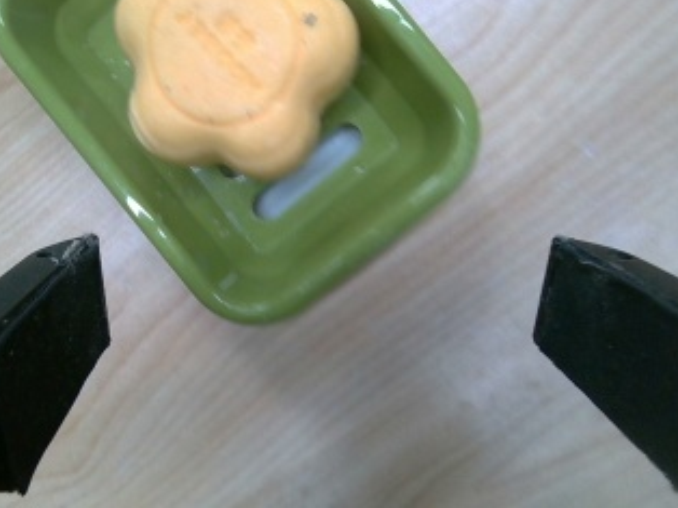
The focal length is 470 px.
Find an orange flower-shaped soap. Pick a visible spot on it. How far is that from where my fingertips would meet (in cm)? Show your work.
Where the fingertips would meet: at (314, 257), depth ≈ 11.2 cm
Orange flower-shaped soap: at (234, 63), depth ≈ 11.1 cm
Ahead = object depth - fingertip depth = 11.1 - 11.2 = -0.1 cm
Right of the fingertips ≈ -1.9 cm
Down from the fingertips ≈ -4.6 cm
Total distance = √(ahead² + right² + down²) = √((-0.1)² + (-1.9)² + (-4.6)²) = 5.0 cm
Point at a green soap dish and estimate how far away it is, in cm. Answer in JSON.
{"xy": [419, 109], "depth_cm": 13.3}
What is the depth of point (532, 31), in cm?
14.6
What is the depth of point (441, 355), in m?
0.163
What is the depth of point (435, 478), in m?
0.170
